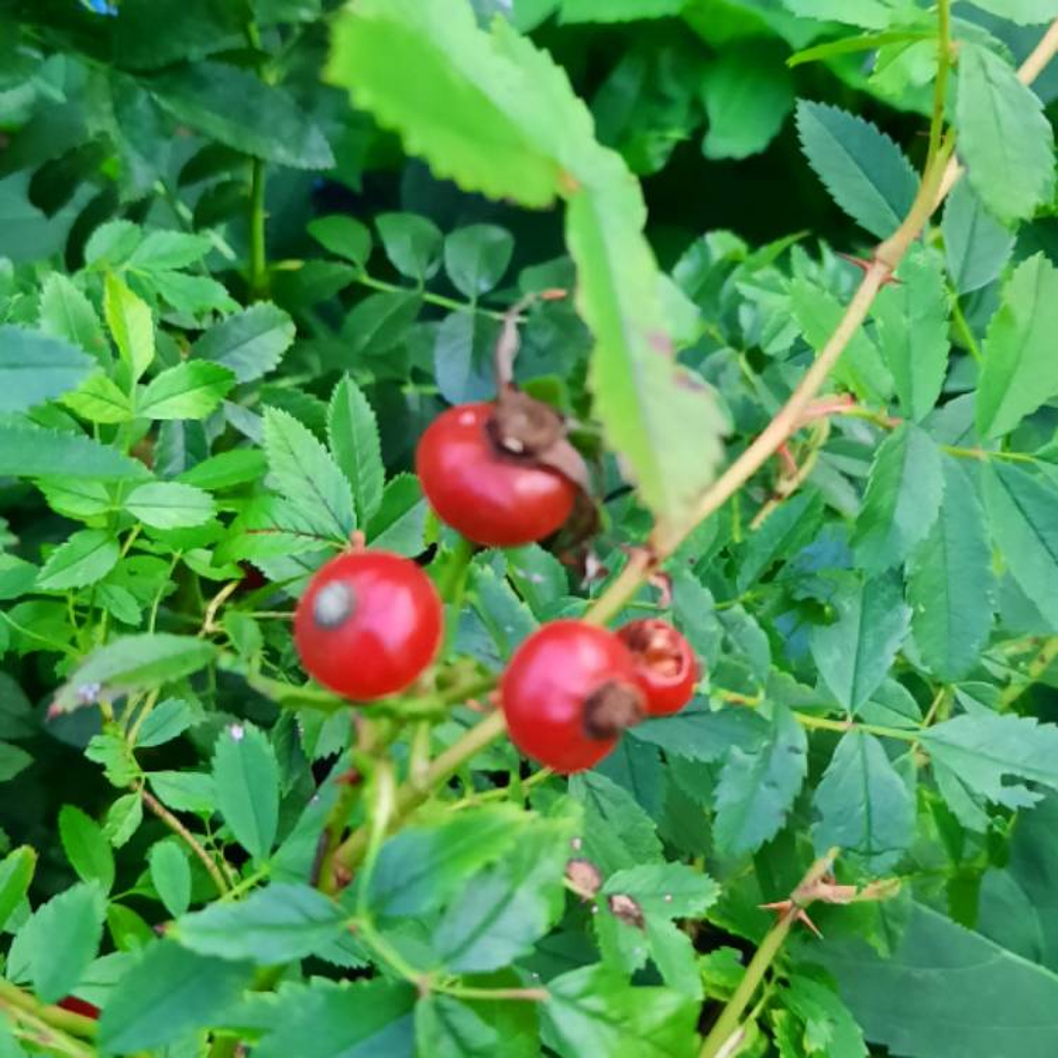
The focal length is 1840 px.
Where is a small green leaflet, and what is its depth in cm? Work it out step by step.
Pixel: (639, 354)
Edge pixels: (600, 151), (684, 524)
Apparent size = √((684 - 600)² + (524 - 151)²) = 382 px
Physical size ≈ 2.8 cm
Depth = focal length · physical size / apparent size = 1840 · 2.8 / 382 = 13.5 cm
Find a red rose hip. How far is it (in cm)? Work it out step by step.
Pixel: (488, 481)
Edge pixels: (423, 433), (553, 531)
Apparent size = √((553 - 423)² + (531 - 433)²) = 163 px
Physical size ≈ 1.4 cm
Depth = focal length · physical size / apparent size = 1840 · 1.4 / 163 = 15.8 cm
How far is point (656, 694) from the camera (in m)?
0.162
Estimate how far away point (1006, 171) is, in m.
0.188
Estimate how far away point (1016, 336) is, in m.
0.217
